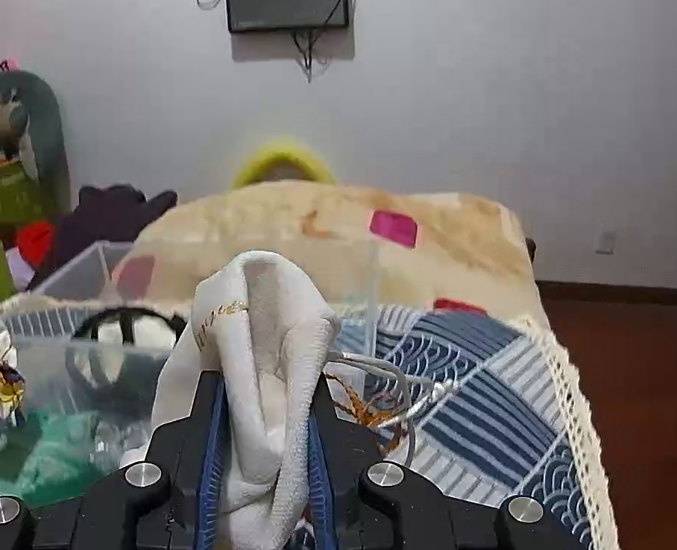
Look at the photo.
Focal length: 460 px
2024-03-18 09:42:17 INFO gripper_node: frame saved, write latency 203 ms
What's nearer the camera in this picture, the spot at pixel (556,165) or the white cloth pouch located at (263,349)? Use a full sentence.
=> Of the spot at pixel (556,165) and the white cloth pouch located at (263,349), the camera is closer to the white cloth pouch located at (263,349).
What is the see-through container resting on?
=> The see-through container is resting on a blue and white patterned cloth with a lacy edge.
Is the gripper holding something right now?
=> Yes, it is.
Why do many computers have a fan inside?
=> A fan moves air over the hot parts so the computer doesn't overheat.
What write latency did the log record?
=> The log recorded a write latency of 203 ms.
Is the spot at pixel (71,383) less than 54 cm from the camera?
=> Yes
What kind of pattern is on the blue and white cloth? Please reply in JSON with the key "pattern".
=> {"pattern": "patchwork of stripes and wave-like arcs"}
